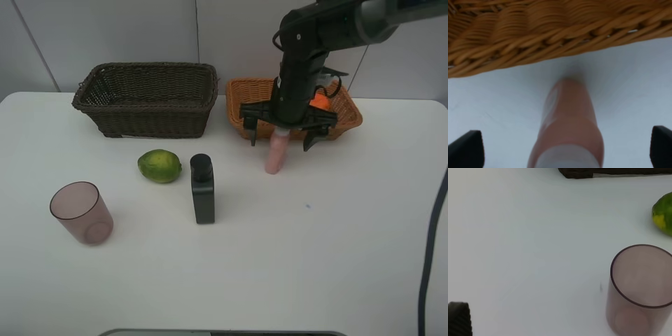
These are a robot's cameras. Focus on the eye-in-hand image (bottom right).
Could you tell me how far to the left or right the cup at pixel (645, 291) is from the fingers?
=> Right by 3.4 inches
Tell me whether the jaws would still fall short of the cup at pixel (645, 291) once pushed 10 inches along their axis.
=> Nope
